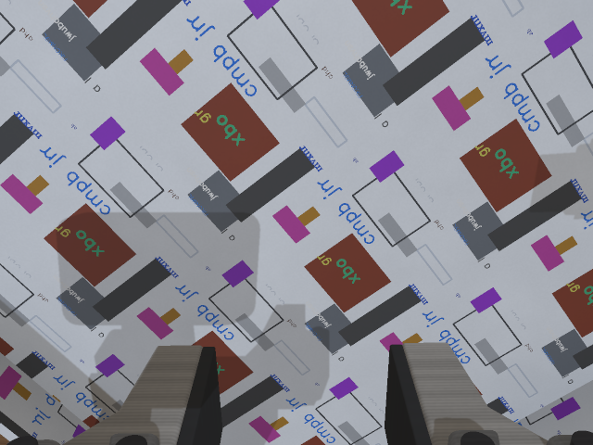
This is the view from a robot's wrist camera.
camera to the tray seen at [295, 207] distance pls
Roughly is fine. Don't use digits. twenty centimetres
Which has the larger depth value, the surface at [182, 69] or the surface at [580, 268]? the surface at [580, 268]
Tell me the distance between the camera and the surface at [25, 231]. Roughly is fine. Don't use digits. twenty centimetres
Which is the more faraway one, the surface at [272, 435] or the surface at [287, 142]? the surface at [272, 435]
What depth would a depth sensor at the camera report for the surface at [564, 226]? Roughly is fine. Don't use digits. twenty centimetres
